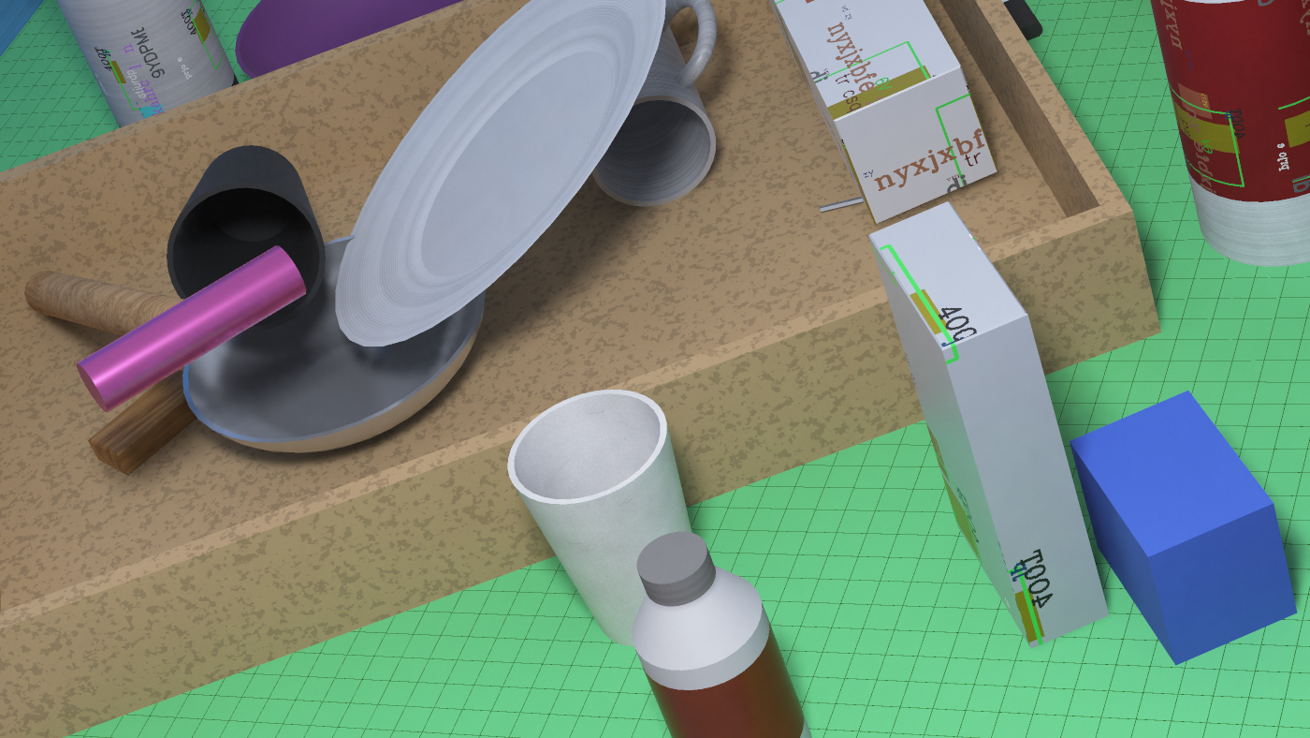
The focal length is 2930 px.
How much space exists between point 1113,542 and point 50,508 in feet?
1.929

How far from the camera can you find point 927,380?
4.062 feet

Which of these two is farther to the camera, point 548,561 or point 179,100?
point 179,100

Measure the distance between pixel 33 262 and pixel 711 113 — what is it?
0.405 metres

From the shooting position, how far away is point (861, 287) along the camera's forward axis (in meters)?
1.488

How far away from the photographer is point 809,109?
1.622 meters

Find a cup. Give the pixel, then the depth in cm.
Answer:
[246,226], 161.0 cm

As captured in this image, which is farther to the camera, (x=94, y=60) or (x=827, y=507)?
(x=94, y=60)

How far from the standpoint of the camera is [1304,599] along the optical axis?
1.244 meters

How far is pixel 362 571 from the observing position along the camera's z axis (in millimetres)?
1386

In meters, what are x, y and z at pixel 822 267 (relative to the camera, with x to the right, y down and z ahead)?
(0.086, -0.052, 1.510)

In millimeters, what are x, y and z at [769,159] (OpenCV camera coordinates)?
(62, -114, 1597)

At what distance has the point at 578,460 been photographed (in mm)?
1338

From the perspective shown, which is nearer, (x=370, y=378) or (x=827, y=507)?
(x=827, y=507)

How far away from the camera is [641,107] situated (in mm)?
1666

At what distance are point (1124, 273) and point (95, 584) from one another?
50.2 cm

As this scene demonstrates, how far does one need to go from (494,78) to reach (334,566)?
13.06 inches

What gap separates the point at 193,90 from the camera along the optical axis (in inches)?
67.79
